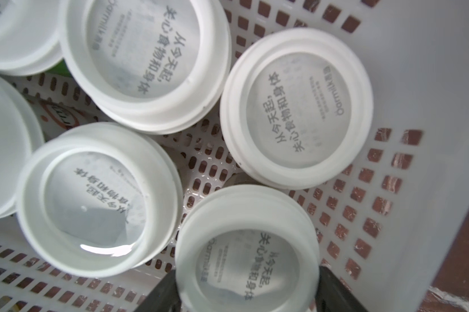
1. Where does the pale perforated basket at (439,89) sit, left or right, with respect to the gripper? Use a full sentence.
From the hand's current position, the pale perforated basket at (439,89) is to the right.
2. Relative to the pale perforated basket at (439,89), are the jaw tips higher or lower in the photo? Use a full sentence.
The jaw tips are lower in the photo.
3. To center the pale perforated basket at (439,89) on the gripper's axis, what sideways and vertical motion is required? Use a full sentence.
In the gripper frame, pointing the fingers straight at the pale perforated basket at (439,89) calls for a shift of 7.6 centimeters right and 8.0 centimeters up.
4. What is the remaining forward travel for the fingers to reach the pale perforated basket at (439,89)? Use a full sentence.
To be level with the pale perforated basket at (439,89), the gripper must still advance 2.1 centimeters.
